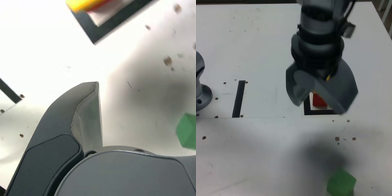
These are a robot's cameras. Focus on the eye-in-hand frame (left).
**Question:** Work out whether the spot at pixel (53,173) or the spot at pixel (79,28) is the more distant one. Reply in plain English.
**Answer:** The spot at pixel (79,28) is deeper.

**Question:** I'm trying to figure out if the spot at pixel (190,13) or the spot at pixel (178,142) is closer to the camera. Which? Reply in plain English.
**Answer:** Should be the spot at pixel (190,13).

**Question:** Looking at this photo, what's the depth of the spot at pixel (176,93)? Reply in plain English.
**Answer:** I'd say 24.9 cm.

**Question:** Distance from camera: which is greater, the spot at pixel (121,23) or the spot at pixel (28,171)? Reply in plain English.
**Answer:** That would be the spot at pixel (121,23).

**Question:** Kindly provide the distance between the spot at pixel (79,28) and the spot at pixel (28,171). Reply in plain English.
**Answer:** My estimate is 20.1 cm.

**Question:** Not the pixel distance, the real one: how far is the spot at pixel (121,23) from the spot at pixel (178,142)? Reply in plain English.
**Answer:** I get 23.3 cm.

